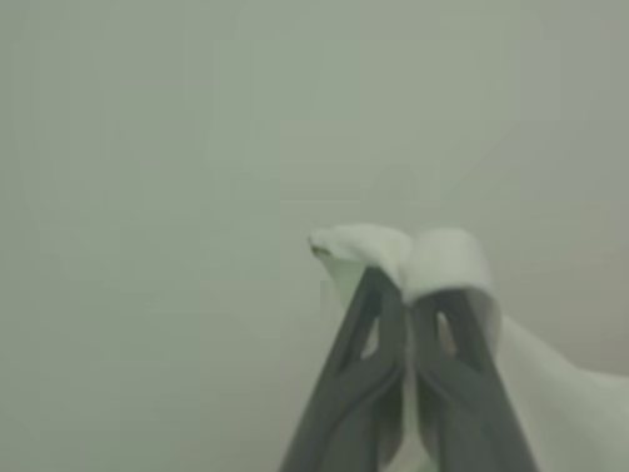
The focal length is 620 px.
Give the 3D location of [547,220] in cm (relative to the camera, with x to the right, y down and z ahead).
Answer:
(8.6, -0.6, 22.0)

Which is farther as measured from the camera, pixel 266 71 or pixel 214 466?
pixel 214 466

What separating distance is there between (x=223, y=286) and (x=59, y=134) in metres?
0.08

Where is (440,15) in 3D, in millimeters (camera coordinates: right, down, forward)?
(42, -76, 206)

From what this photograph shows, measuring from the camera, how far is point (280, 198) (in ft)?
0.75

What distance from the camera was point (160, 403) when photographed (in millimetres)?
257

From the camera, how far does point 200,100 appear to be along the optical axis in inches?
8.74

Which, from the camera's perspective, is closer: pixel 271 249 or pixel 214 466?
pixel 271 249

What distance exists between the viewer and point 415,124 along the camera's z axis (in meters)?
0.22

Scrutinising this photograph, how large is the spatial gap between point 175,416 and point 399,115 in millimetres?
147

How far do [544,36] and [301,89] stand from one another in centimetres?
8.6

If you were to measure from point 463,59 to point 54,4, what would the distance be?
0.14 meters

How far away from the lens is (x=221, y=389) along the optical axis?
0.828ft

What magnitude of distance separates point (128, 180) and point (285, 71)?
6.8 centimetres

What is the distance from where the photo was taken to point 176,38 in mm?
217

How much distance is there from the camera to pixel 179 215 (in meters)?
0.23

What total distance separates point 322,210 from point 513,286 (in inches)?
3.08

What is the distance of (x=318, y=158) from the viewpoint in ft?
0.73

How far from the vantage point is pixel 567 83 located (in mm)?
207

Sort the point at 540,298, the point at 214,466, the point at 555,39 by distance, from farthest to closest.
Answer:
the point at 214,466 → the point at 540,298 → the point at 555,39

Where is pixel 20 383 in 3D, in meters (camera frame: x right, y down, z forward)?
(-0.111, 0.056, 0.260)

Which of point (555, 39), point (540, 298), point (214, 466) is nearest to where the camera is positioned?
point (555, 39)
